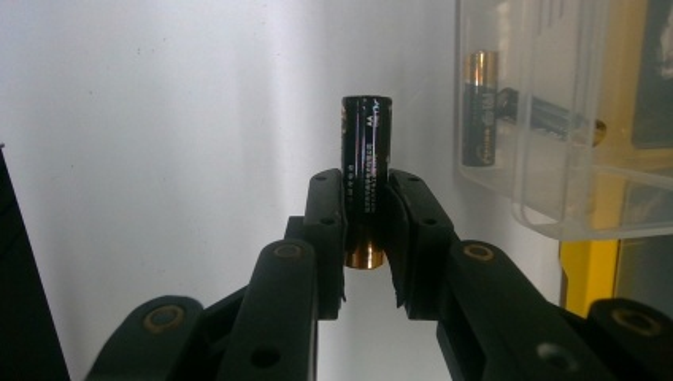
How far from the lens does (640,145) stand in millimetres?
164

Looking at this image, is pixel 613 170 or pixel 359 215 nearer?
pixel 359 215

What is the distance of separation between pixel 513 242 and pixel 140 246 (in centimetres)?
21.0

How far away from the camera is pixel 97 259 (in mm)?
181

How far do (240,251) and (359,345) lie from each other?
9.3 centimetres

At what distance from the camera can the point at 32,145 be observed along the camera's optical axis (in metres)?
0.17

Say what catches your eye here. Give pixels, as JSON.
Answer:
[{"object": "battery", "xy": [365, 170]}]

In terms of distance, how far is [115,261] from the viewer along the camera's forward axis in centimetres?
18.2

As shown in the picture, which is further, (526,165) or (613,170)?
(526,165)

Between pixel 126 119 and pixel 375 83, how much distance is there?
124 millimetres

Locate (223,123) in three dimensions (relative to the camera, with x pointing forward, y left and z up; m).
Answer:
(0.172, 0.056, 0.033)

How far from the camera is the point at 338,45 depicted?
0.17 m

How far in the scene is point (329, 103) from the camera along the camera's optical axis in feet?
0.58

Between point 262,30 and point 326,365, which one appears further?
point 326,365

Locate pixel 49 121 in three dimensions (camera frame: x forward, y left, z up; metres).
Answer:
(0.164, 0.137, 0.033)

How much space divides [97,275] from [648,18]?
0.30 m

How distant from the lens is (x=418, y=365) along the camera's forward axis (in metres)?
0.22

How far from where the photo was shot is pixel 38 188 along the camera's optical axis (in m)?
0.17
